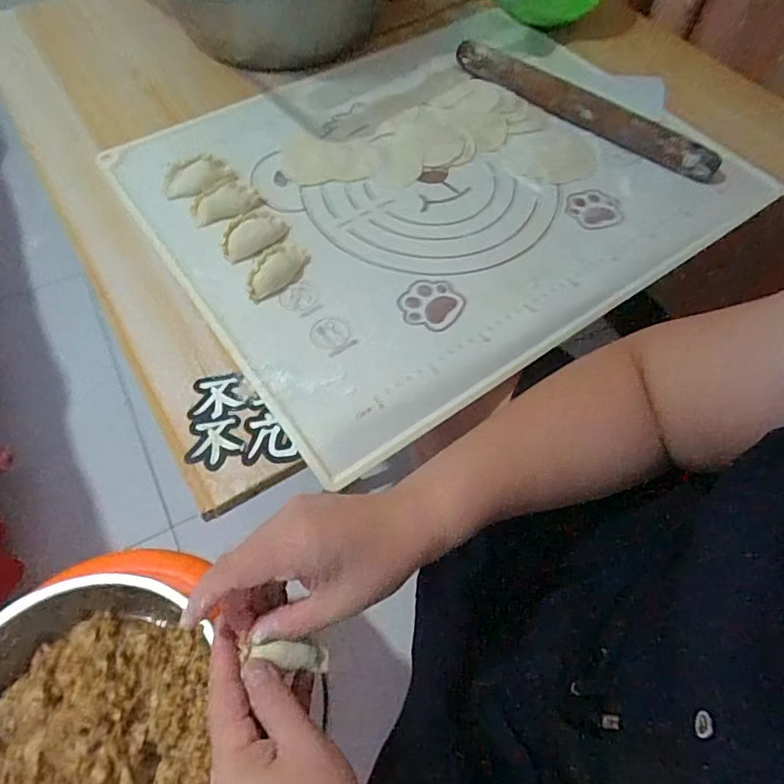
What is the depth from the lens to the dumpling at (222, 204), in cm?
47.4
